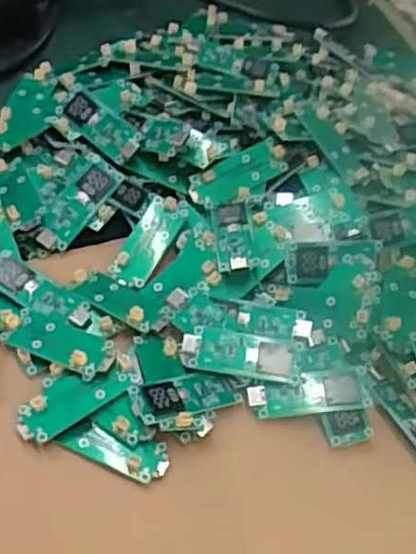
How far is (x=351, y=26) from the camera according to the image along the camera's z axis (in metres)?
0.519

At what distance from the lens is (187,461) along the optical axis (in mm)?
292

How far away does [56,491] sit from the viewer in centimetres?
28.0

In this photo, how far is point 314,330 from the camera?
324mm

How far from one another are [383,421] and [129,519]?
0.378 feet

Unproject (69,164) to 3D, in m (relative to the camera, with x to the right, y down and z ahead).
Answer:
(-0.067, -0.054, 0.362)

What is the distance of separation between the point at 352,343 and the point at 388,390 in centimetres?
2.6

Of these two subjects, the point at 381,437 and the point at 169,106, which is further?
the point at 169,106

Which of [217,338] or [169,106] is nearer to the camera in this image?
[217,338]

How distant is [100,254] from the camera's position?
35.0 centimetres

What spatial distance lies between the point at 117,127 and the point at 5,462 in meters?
0.176

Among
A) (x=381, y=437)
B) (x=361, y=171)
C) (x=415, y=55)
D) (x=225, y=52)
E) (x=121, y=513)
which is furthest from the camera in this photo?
(x=415, y=55)

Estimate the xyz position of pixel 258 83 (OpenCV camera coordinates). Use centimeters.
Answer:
(2.7, -10.4, 40.9)

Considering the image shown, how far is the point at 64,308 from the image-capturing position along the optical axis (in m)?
0.324

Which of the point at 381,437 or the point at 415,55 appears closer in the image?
the point at 381,437

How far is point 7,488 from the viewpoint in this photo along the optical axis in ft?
0.914

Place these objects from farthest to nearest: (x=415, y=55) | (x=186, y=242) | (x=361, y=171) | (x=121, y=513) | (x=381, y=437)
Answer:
(x=415, y=55) > (x=361, y=171) > (x=186, y=242) > (x=381, y=437) > (x=121, y=513)

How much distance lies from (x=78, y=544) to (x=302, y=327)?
0.129 metres

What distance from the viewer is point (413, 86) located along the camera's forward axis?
473 mm

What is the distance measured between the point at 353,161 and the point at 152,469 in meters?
0.193

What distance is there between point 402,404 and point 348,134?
5.85 inches

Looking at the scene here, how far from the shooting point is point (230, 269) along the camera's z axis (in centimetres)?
32.9

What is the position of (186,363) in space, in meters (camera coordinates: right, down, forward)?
(-0.009, 0.037, 0.313)
